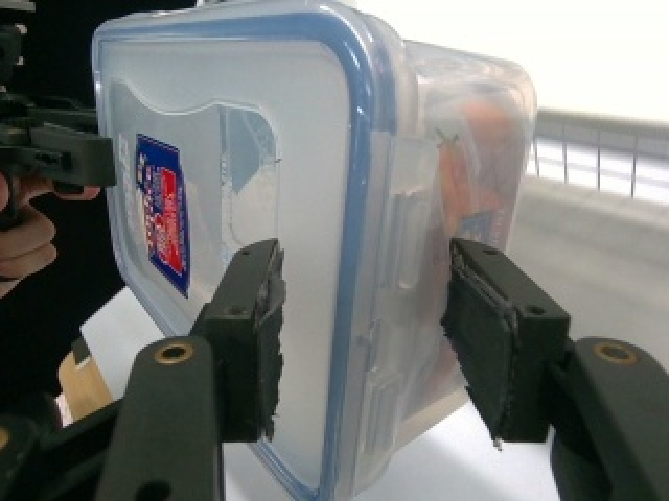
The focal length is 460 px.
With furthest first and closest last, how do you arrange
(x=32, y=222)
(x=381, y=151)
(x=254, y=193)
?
(x=32, y=222) → (x=254, y=193) → (x=381, y=151)

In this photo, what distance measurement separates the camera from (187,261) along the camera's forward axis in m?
0.190

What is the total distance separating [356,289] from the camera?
87 mm

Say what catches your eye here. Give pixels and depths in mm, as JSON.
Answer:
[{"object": "lidded plastic container", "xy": [302, 188], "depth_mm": 96}]

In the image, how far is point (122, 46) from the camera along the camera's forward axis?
19.7cm

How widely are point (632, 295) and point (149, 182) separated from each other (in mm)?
297

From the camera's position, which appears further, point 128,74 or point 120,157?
point 120,157

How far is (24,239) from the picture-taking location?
26.3cm

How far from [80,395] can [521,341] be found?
543 millimetres

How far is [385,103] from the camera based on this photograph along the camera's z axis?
78mm

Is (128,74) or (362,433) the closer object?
(362,433)

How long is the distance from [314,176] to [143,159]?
14.4 centimetres

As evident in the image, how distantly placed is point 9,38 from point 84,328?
38.5 centimetres

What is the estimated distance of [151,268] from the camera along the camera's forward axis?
0.738 ft

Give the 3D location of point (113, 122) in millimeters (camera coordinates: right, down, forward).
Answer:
(-111, -64, 225)

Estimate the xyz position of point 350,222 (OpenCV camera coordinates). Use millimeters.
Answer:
(3, -5, 84)

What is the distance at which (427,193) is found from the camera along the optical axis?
0.089 metres

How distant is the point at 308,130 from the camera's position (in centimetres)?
9.0
